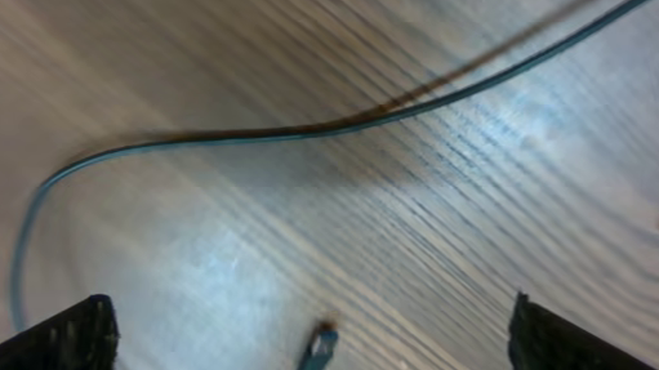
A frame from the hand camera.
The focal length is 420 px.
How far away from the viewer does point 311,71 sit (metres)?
~0.183 metres.

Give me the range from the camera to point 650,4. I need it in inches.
~6.4 inches.

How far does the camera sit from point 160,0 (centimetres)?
~17.8 centimetres.

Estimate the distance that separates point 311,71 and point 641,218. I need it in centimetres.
~16.4 centimetres.

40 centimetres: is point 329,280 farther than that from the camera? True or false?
False.

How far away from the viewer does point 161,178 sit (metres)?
~0.208 metres.

